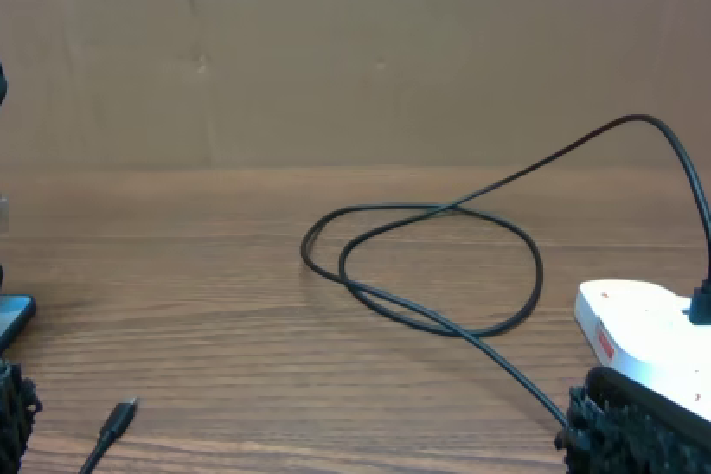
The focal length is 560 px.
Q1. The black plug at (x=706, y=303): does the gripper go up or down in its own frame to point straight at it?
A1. down

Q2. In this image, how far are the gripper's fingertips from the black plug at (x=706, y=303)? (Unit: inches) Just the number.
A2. 11.2

